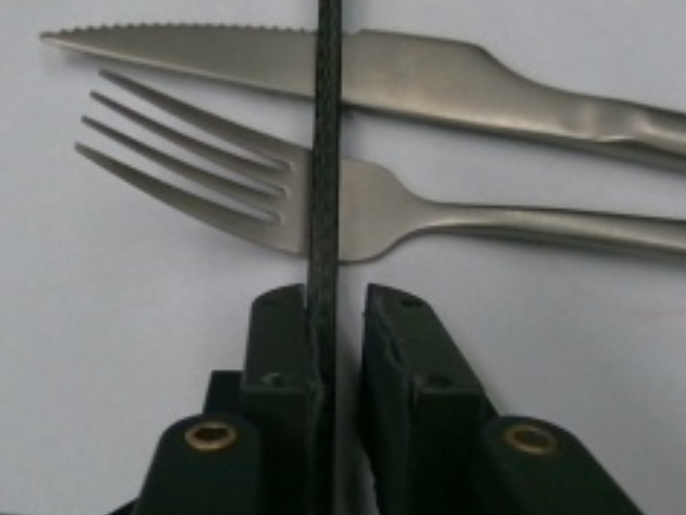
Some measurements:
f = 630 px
Give the depth of the black chopstick at (x=325, y=128) relative to the camera. Answer: 0.131 m
How far back from the lens is the spot at pixel (x=128, y=247)? Answer: 0.126 m
In this image, is the spot at pixel (x=505, y=470) over 0.03 m away from the camera? Answer: Yes
distance from camera to the knife at (x=470, y=79)? Answer: 0.137 m
Which of the spot at pixel (x=615, y=56) and the spot at pixel (x=189, y=449) is at the greater distance from the camera? Answer: The spot at pixel (x=615, y=56)
